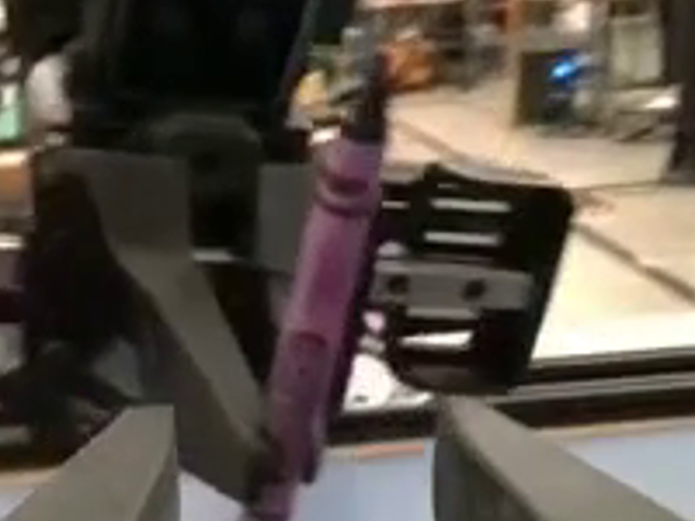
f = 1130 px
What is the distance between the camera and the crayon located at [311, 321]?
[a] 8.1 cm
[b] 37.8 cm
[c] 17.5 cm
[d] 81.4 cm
c
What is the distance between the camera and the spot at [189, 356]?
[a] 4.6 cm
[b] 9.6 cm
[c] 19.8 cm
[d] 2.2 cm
c
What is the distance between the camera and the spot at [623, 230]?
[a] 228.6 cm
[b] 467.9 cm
b
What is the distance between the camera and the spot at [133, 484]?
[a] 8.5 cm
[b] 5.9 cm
a
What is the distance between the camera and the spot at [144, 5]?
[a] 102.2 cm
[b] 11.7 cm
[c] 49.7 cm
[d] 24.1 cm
d
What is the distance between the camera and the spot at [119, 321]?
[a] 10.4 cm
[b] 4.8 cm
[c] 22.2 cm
c
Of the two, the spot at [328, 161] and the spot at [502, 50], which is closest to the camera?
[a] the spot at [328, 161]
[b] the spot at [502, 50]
a
